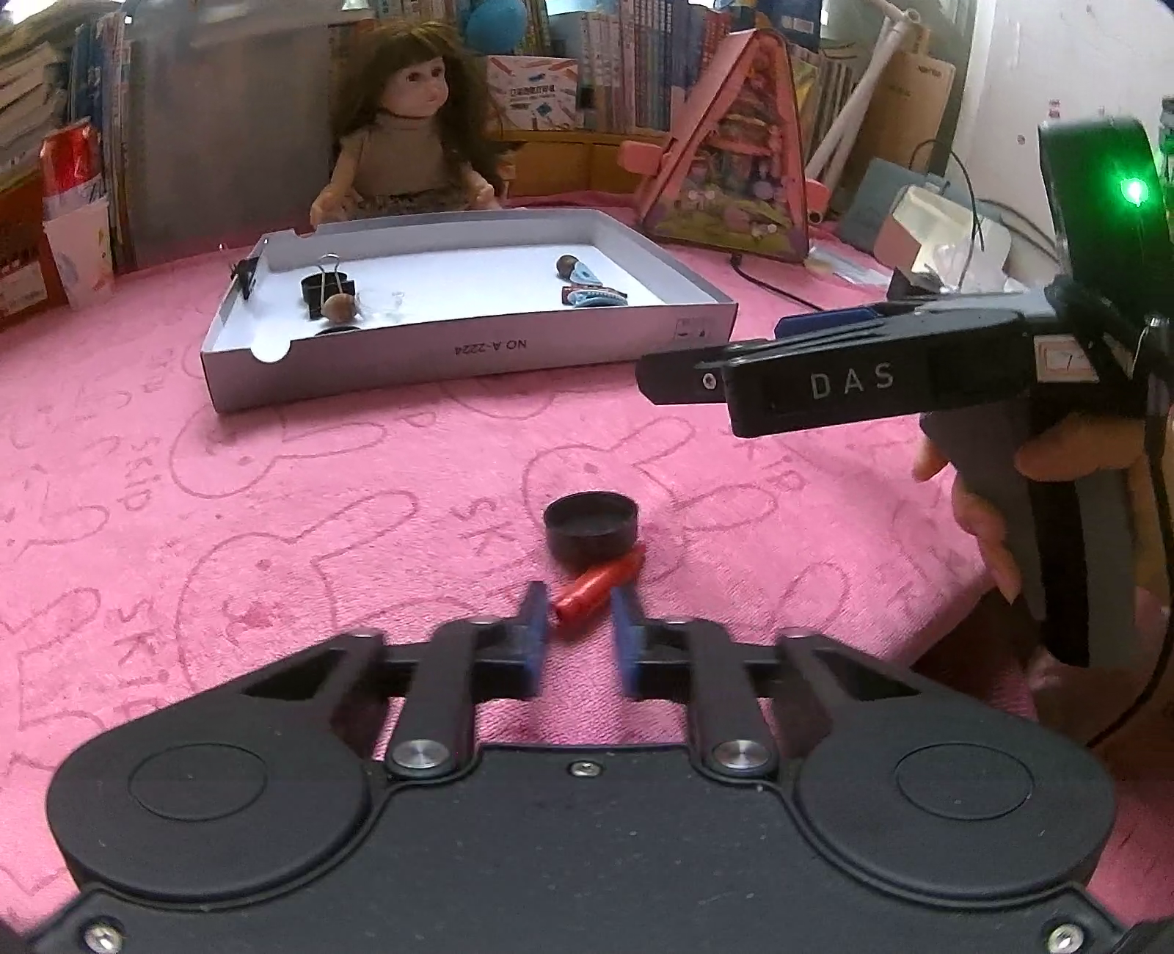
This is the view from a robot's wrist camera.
Measured against the black round cap at (593,525), the doll falls to the left in the image.
toward the black round cap at (593,525), the camera-relative depth direction for the doll: closer
Vertical direction in the photo, the black round cap at (593,525) to the doll: up.
